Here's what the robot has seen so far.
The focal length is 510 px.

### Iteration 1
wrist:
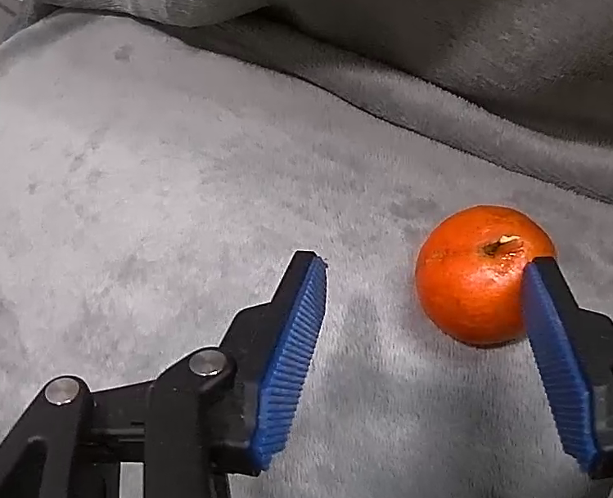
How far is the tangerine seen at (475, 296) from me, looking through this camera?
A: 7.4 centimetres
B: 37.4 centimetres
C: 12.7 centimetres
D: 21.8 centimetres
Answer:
C
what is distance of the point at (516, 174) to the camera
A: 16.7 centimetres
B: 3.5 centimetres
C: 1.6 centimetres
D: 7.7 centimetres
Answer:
A

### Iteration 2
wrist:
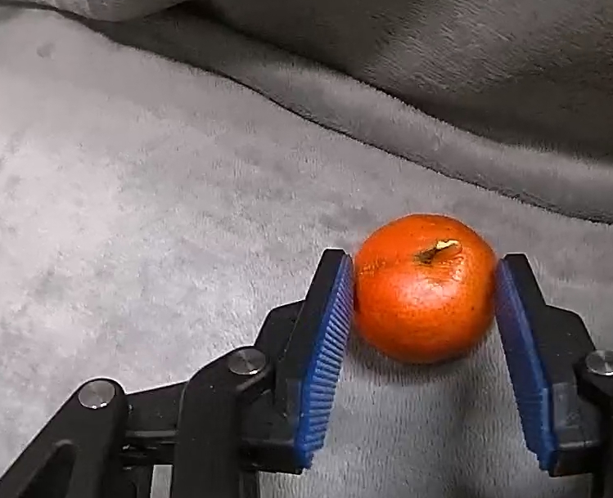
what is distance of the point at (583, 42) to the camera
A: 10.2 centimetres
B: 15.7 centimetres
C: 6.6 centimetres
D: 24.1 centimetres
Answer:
A
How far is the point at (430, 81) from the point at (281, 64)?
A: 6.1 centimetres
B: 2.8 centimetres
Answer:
A
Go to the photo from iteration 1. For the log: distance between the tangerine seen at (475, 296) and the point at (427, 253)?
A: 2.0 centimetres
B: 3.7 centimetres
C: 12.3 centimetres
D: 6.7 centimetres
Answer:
A
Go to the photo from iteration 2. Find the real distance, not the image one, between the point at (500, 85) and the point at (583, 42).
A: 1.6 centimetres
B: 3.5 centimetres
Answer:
B
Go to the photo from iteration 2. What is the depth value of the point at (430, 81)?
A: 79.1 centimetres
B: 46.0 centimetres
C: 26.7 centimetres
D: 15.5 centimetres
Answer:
D
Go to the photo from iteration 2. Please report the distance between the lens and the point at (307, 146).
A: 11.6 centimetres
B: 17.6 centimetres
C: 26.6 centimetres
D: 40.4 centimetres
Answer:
B
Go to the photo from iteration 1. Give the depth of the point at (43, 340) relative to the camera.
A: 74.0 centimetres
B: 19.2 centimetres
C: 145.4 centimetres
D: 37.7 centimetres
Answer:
B
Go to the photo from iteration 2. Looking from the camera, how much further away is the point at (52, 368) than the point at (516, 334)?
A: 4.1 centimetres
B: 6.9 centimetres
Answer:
B
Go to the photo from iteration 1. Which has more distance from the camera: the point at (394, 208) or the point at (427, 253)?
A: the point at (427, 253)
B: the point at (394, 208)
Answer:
B
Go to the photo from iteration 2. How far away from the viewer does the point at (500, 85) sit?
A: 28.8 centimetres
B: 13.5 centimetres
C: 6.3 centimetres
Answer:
B
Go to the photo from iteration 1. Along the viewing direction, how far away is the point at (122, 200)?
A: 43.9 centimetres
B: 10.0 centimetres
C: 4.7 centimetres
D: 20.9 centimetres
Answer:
D
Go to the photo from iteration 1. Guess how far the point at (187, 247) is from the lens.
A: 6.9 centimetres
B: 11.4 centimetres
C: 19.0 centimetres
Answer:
C
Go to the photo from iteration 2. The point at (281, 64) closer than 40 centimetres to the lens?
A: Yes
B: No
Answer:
A
